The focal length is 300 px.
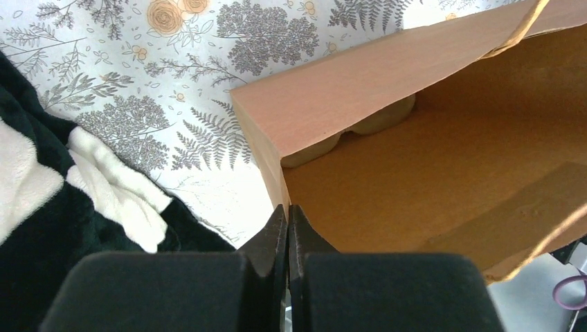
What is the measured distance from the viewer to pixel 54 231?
275 millimetres

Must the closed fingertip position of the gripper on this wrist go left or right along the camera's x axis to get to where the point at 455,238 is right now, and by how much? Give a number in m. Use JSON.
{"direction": "right", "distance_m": 0.105}

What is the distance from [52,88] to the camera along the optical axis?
349 mm

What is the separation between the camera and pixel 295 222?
11.4 cm

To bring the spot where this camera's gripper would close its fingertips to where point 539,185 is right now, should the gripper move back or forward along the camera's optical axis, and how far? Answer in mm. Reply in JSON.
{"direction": "forward", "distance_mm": 50}

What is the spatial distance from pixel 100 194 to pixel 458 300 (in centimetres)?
38.4

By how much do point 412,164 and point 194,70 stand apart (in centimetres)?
28.4

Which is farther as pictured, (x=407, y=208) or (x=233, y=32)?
(x=233, y=32)

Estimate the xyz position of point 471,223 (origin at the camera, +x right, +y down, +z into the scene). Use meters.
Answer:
(0.117, 0.036, 0.195)

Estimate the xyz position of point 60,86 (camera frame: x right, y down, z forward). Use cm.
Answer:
(-27.9, -9.9, 35.0)

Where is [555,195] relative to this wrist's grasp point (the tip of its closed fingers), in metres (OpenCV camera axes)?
(0.168, -0.002, 0.038)

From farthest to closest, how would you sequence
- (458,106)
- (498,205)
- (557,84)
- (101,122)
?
(101,122)
(458,106)
(557,84)
(498,205)

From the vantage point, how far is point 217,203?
434 millimetres

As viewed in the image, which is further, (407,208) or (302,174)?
(302,174)

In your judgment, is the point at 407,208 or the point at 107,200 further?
the point at 107,200

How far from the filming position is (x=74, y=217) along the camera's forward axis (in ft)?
0.961

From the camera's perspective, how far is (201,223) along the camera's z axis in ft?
1.377

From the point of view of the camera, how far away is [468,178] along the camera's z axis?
236 millimetres

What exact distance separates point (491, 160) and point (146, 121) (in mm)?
383

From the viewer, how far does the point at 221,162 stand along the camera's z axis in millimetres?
418

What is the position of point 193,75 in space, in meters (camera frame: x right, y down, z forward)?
(-0.129, -0.120, 0.378)

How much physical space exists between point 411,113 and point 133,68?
357mm

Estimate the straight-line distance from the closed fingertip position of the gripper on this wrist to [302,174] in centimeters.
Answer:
21.7

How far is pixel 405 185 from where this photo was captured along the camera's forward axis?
0.858ft

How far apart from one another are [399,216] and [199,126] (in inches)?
11.19

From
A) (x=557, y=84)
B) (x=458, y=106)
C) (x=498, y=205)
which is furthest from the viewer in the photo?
(x=458, y=106)

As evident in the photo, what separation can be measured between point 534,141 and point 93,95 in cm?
46.2
